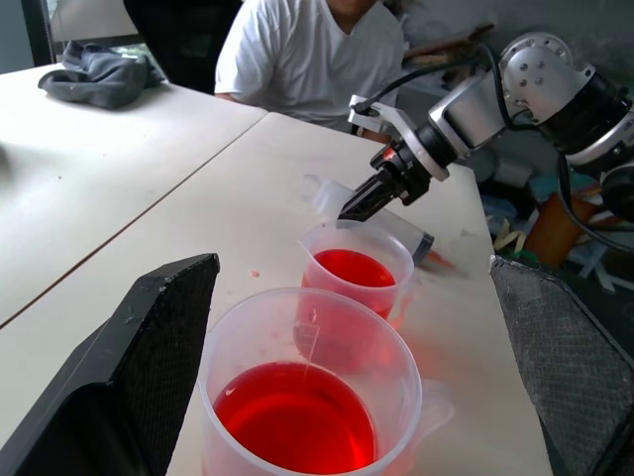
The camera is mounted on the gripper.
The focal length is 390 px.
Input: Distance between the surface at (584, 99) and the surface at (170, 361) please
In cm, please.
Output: 36.6 cm.
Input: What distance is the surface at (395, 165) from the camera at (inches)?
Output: 14.3 in.
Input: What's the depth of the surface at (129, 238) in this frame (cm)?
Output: 35.6 cm.
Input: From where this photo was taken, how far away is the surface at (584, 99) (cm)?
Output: 30.8 cm.
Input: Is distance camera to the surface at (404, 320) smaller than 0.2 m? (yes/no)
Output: No.
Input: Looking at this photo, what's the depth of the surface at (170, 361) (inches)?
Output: 2.8 in.
